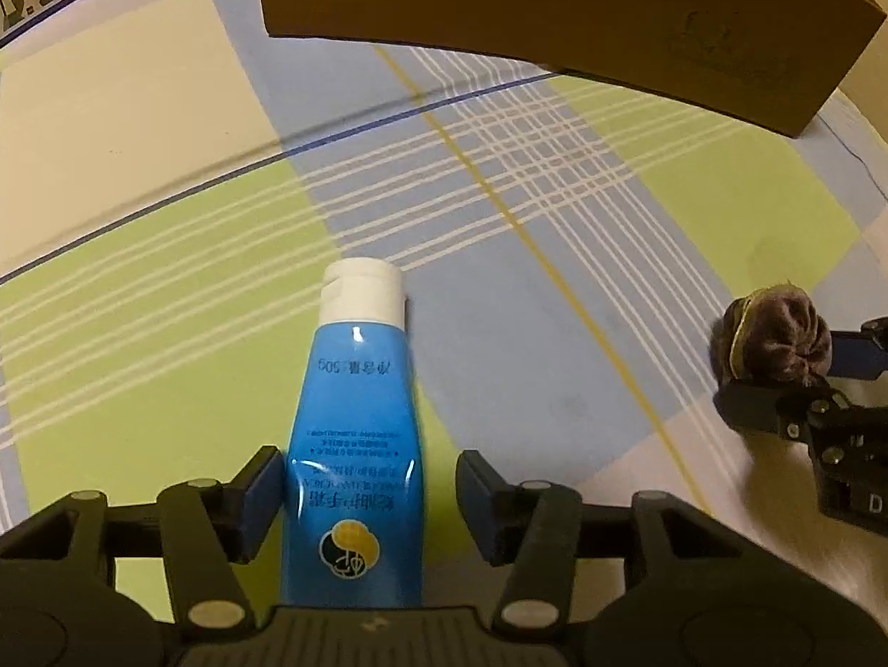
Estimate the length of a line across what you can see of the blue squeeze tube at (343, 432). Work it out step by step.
Actual size ≈ 3.6 cm
Opposite edges: (293, 431), (417, 434)
Size in pixels = √((417 - 293)² + (434 - 431)²) = 124 px
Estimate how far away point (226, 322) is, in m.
0.193
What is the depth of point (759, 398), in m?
0.154
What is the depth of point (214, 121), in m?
0.233
